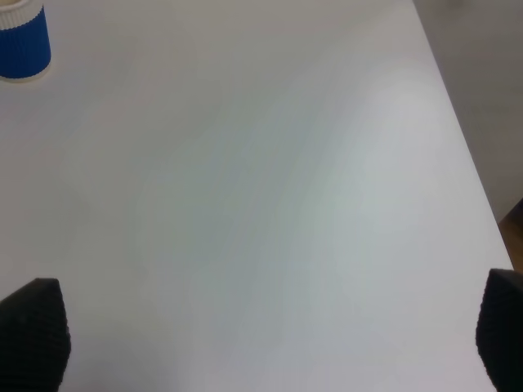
The lateral offset of the blue ribbed cup @ x=22, y=42 from the gripper fingertips is 0.184 meters left.
For the jaws to point directly at the blue ribbed cup @ x=22, y=42, the camera frame direction is up.
